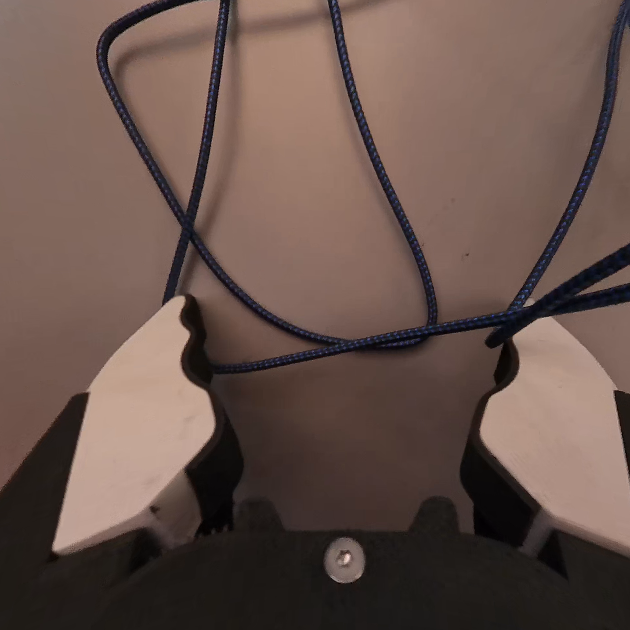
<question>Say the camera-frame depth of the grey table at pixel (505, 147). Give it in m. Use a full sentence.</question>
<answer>From where the picture was taken, the grey table at pixel (505, 147) is about 0.130 m away.</answer>
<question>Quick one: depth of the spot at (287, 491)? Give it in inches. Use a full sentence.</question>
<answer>Measured from the camera, the spot at (287, 491) is 5.7 in away.</answer>
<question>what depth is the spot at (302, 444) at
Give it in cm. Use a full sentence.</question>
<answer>Looking through the camera, the spot at (302, 444) is about 14.3 cm away.</answer>
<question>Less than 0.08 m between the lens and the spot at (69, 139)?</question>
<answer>no</answer>
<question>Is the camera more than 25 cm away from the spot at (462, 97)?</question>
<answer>no</answer>
